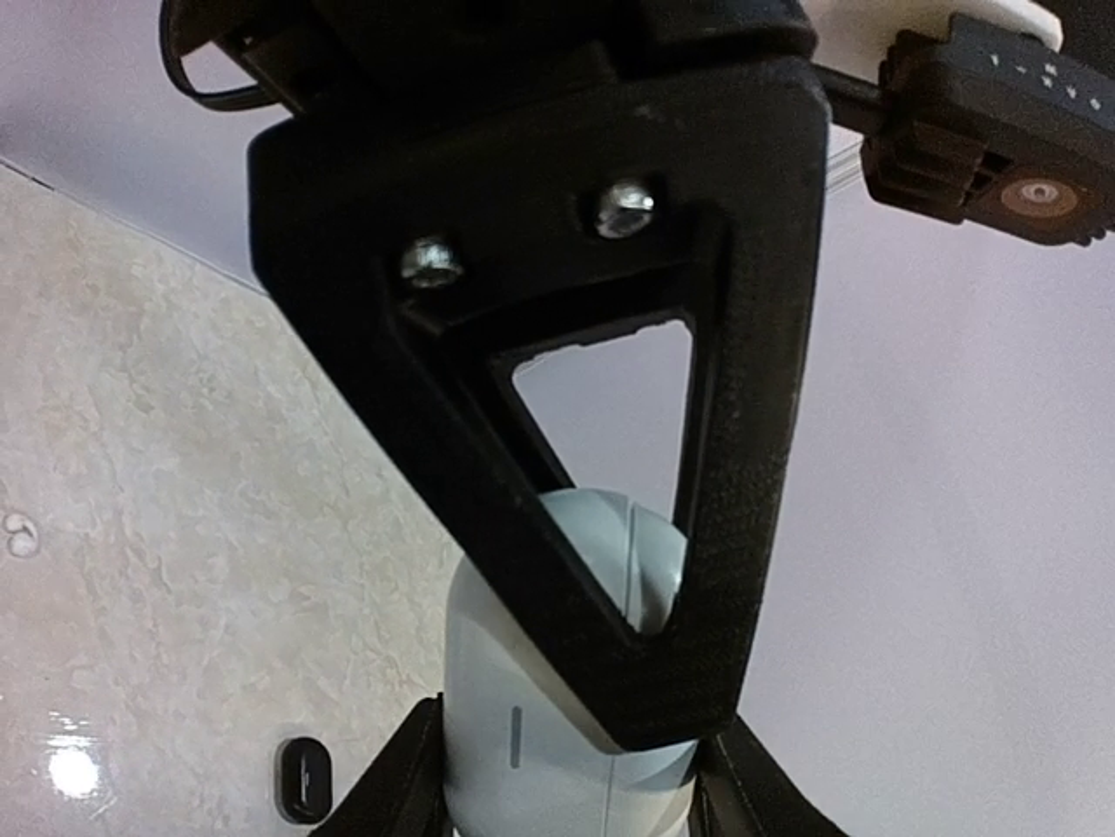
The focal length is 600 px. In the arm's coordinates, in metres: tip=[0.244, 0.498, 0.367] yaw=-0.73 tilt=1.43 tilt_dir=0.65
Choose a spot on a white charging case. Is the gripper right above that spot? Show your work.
White charging case: at (525, 698)
Where the gripper would land: (86, 789)
Offset right in the image ≈ -0.022 m (as if seen from straight overhead; perspective puts the point's pixel right of the landing spot)
Offset up in the image ≈ -0.006 m (as if seen from straight overhead; perspective puts the point's pixel above the landing spot)
Image right, in the arm's axes = (cos(yaw), sin(yaw)) = (cos(-0.73), sin(-0.73)) = (0.745, -0.667)
Image up, in the arm's axes = (-sin(yaw), cos(yaw)) = (0.667, 0.745)
Move = offset right × image right + offset up × image up = -0.022 × (0.745, -0.667) + (-0.006) × (0.667, 0.745) = (-0.020, 0.010) m
Goal = tip + move = (0.244, 0.498) + (-0.020, 0.010) = (0.224, 0.508) m
Distance to move = √((-0.020)² + 0.010²) = 0.022 m
Lined up (within 0.02 m)? 0.022 ≥ 0.02, so no
